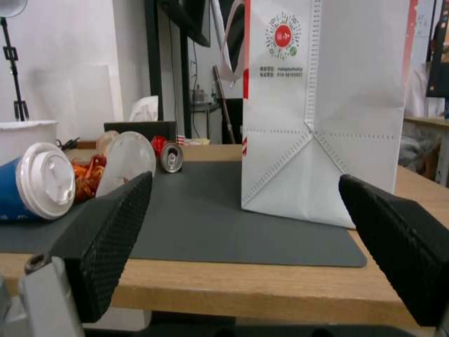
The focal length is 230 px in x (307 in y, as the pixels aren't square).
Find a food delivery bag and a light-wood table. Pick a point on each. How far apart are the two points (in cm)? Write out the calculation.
Food delivery bag: at (323, 107), depth: about 28.5 cm
Light-wood table: at (262, 289), depth: about 20.1 cm
Offset in the image plane: about 16.7 cm
Depth offset = 28.5 - 20.1 = 8.4 cm
Distance = sqrt(offset in the image plane^2 + depth offset^2) = sqrt(16.7^2 + 8.4^2) = 18.7 cm
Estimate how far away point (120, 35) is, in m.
0.833
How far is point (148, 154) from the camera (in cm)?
40.8
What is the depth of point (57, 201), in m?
0.330
